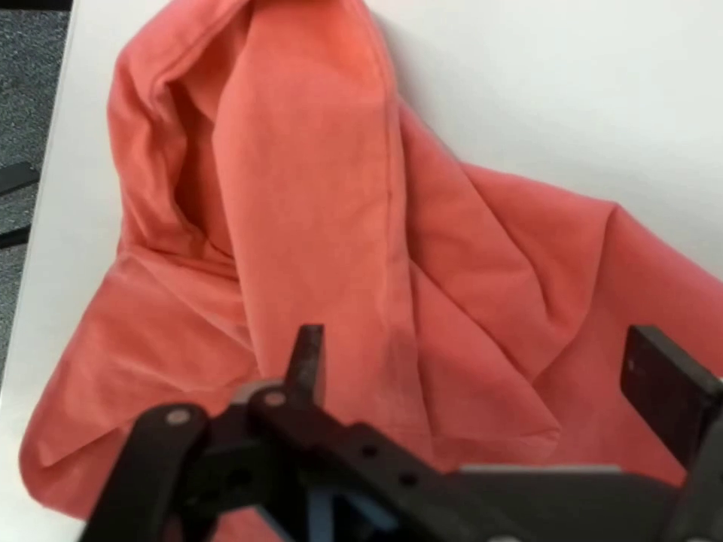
1. what is distance of the spot at pixel (142, 279) to the camera
Report lengths in centimetres. A rough figure will do.
25 centimeters
2. The spot at pixel (0, 60) is less than 160 centimeters from camera, true?
Yes
3. Which has more distance from the camera: the spot at pixel (501, 184) or the spot at pixel (254, 447)?
The spot at pixel (501, 184)
4. Compare the spot at pixel (282, 174) with the spot at pixel (158, 332): which one is closer to the camera?
The spot at pixel (282, 174)
5. How far into the scene is the spot at pixel (353, 348), counting from the camera? Report lengths in centimetres. A rough figure will do.
23 centimeters
